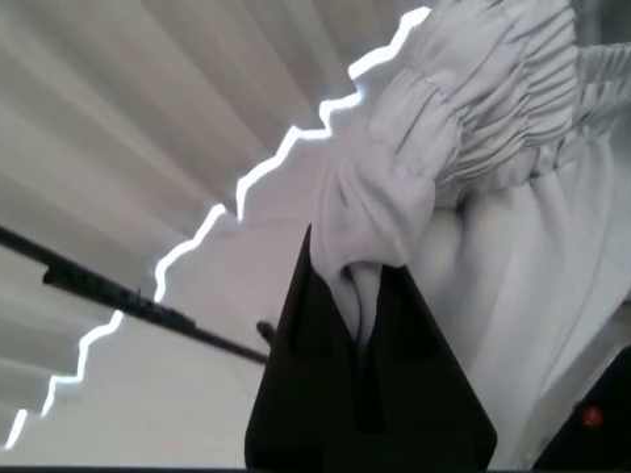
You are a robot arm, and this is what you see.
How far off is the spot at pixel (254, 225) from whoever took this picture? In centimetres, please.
Close to 143.2 centimetres.
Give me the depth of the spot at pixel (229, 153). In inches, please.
Roughly 55.9 inches.
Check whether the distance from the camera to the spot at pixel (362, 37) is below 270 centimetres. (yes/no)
yes
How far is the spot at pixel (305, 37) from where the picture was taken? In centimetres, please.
Roughly 129.5 centimetres from the viewpoint.
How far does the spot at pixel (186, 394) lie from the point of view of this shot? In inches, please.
Roughly 48.8 inches from the viewpoint.
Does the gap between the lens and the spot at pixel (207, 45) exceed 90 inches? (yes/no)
no
